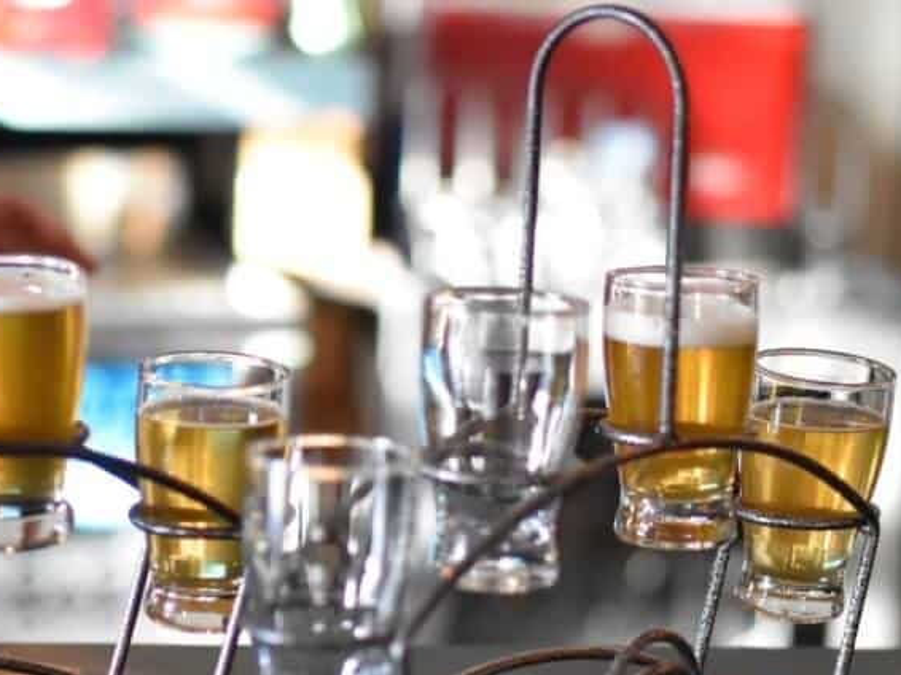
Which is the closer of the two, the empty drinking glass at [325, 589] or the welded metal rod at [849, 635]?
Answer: the empty drinking glass
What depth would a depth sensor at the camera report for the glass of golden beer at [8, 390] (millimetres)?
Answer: 1108 mm
